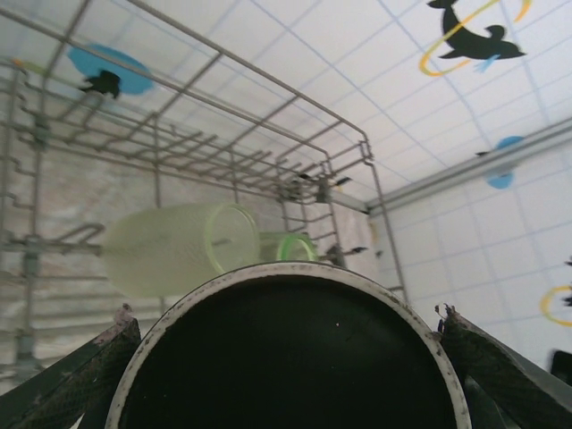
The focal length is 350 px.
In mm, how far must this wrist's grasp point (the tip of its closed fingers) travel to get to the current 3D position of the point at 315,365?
11

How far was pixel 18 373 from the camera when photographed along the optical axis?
24.1cm

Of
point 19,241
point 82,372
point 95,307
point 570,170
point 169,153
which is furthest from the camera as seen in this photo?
point 570,170

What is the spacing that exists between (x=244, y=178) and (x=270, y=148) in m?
0.08

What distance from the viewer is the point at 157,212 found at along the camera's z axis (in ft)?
0.90

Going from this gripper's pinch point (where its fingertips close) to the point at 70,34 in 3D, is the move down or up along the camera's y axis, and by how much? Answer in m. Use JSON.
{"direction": "up", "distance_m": 0.179}

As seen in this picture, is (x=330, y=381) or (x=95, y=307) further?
(x=95, y=307)

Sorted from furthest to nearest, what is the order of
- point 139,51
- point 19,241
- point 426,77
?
point 426,77, point 139,51, point 19,241

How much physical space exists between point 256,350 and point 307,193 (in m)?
0.48

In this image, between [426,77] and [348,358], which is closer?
[348,358]

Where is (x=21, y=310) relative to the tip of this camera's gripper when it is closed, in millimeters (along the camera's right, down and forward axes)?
(-212, 42, 180)

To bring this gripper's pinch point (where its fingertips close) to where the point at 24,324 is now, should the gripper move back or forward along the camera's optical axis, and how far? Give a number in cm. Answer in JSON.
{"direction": "forward", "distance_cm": 17.7}

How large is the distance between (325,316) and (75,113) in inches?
15.55

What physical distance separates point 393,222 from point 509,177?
254 mm

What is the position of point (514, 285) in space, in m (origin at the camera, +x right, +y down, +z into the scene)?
(0.427, 0.129, 0.646)

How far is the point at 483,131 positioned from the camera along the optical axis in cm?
61.4

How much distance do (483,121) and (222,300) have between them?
637 mm

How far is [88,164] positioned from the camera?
36.1cm

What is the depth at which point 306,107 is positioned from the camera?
49.7cm

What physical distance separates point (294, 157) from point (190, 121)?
0.605 ft

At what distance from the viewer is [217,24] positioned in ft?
1.16

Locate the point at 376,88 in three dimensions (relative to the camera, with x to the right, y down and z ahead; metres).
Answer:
(0.126, -0.174, 0.477)

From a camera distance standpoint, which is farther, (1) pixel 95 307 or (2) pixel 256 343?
(1) pixel 95 307

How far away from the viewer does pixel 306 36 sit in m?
0.38

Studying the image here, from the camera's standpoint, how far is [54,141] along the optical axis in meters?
0.34

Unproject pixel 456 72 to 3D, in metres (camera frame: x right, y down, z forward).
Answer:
(0.231, -0.193, 0.468)

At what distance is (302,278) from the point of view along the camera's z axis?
3.37 inches
